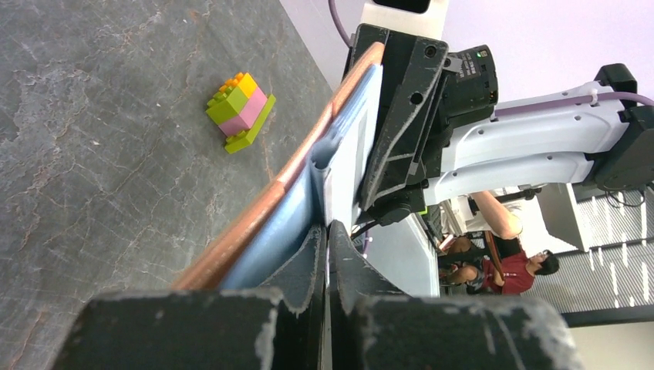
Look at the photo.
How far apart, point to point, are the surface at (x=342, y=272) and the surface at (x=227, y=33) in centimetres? 41.8 centimeters
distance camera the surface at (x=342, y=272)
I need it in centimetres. 8.7 centimeters
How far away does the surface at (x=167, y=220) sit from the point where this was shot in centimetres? 27.1 centimeters
